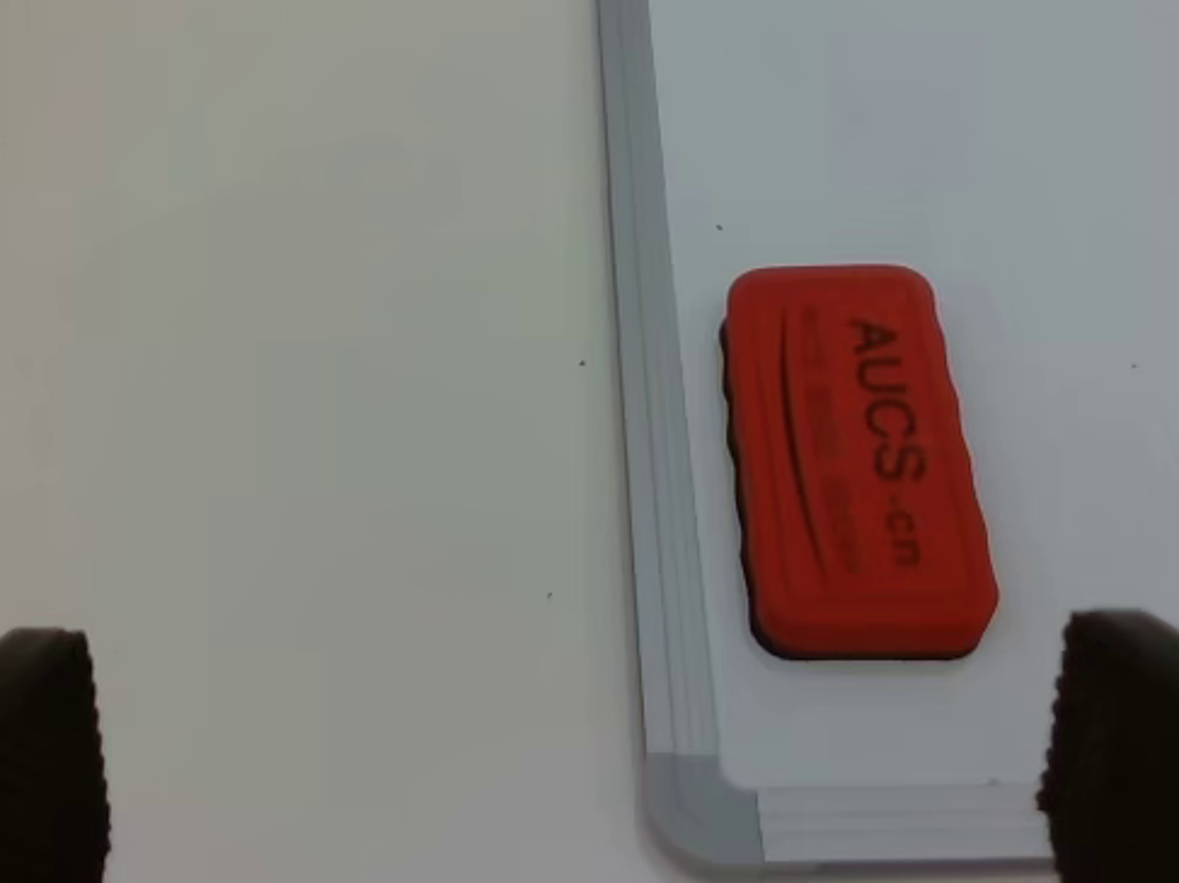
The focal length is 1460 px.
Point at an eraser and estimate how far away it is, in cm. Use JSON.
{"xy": [858, 460], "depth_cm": 35.8}
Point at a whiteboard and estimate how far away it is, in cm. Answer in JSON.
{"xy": [1003, 85], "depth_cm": 47.5}
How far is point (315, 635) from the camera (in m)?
0.36
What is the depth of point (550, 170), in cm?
45.2
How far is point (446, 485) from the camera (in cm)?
38.3
